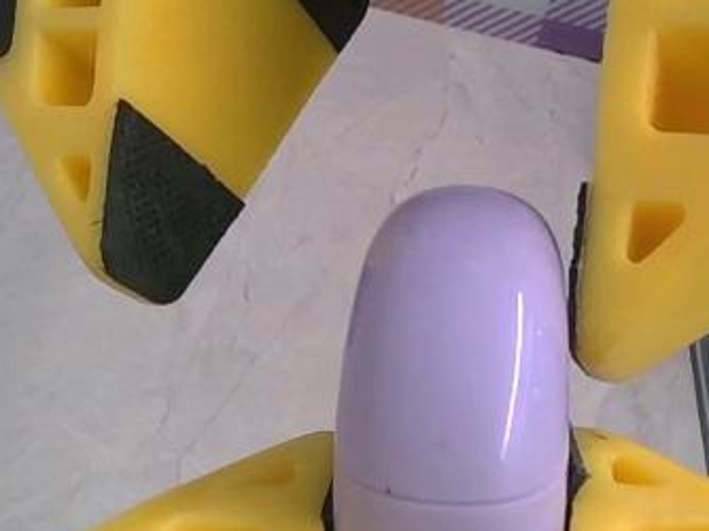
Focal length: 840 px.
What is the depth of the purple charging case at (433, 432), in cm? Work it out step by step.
Physical span ≈ 1.9 cm
Endpoints: (335, 428), (571, 438)
Span in the image = √((571 − 335)² + (438 − 428)²) = 236 px
Distance from the camera = focal length × physical span ÷ span in the image = 840 × 1.9 ÷ 236 = 6.8 cm
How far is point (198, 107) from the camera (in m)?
0.115
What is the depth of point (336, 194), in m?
0.500
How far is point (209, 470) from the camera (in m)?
0.358
